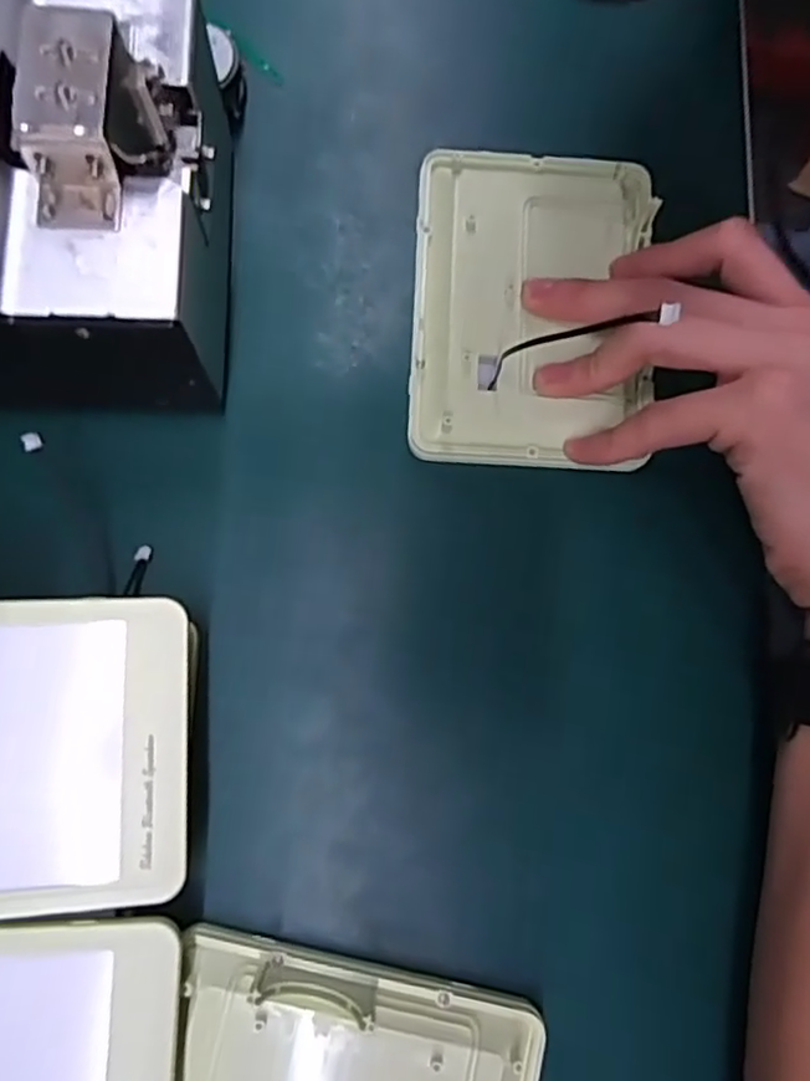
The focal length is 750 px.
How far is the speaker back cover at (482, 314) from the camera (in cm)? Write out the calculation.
Endpoints: (533, 155), (533, 468)
Physical size ≈ 13.0 cm
Apparent size = 468 − 155 = 313 px
Distance = focal length × physical size ÷ apparent size = 750 × 13.0 ÷ 313 = 31.2 cm
